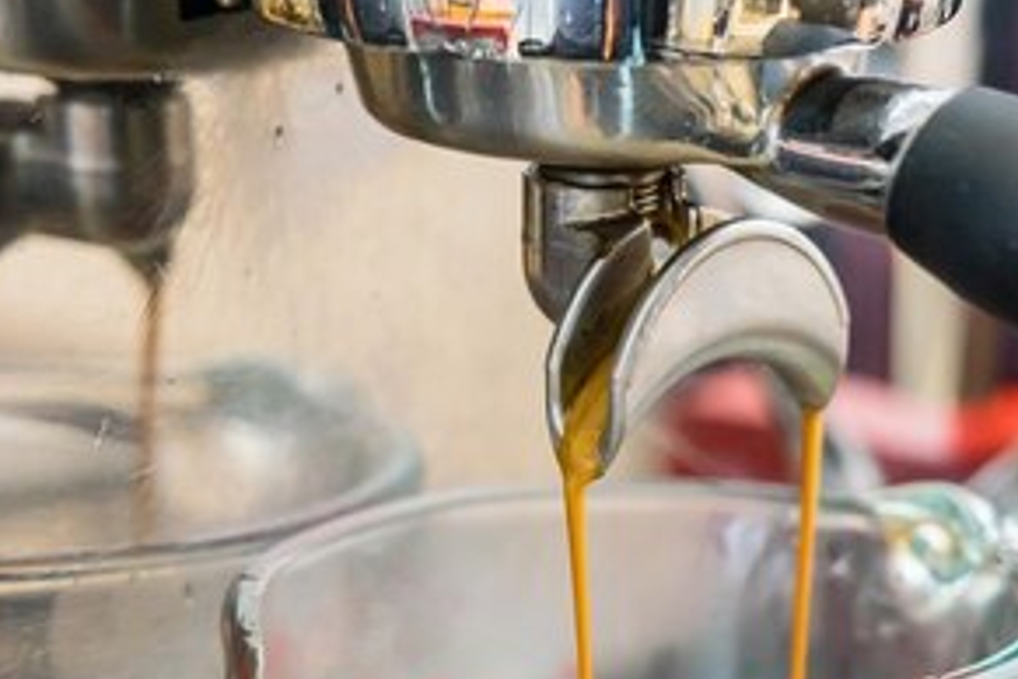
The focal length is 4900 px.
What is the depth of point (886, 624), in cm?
66.0
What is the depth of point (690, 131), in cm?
52.7
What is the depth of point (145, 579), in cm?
61.3
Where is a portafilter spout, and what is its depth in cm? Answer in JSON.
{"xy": [690, 330], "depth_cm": 54.6}
